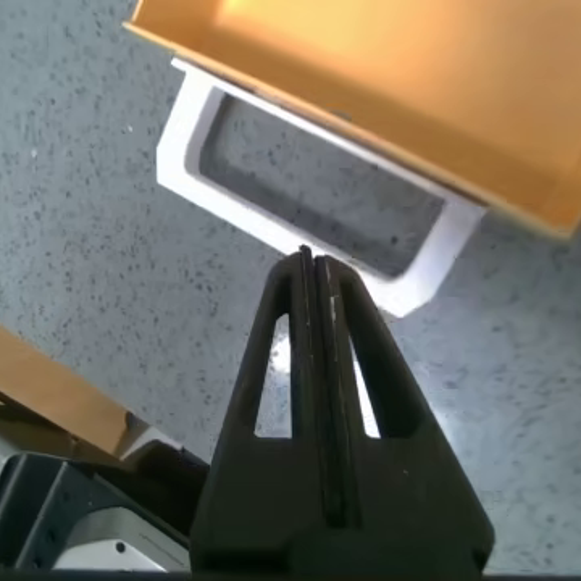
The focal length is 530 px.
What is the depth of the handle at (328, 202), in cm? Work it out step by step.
Actual span ≈ 14.5 cm
Edges: (170, 117), (448, 267)
Span in pixels = √((448 - 170)² + (267 - 117)²) = 316 px
Depth = focal length · actual span / span in pixels = 530 · 14.5 / 316 = 24.3 cm
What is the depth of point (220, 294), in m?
0.286
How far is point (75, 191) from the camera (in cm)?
30.8
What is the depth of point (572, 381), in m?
0.237
